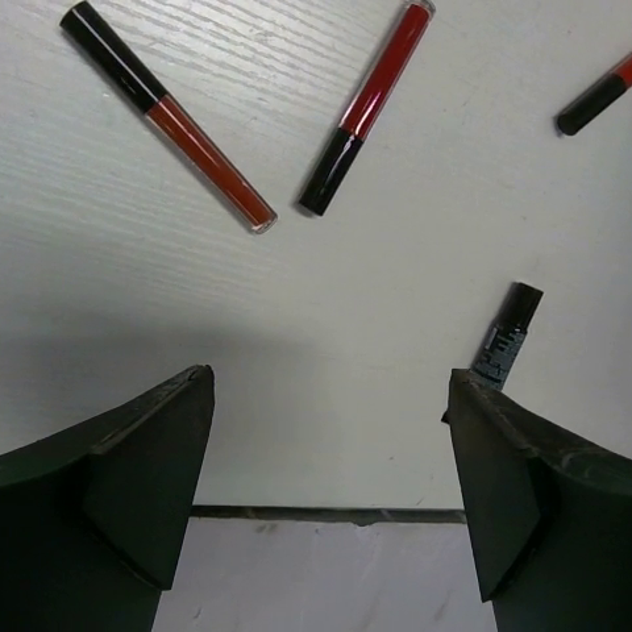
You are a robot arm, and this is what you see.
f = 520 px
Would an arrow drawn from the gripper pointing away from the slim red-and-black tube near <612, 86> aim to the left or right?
Left
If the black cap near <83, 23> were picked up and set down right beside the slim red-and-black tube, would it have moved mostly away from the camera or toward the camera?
Away from the camera
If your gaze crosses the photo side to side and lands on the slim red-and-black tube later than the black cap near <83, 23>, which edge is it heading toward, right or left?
Right
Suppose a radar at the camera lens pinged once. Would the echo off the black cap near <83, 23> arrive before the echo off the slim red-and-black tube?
Yes
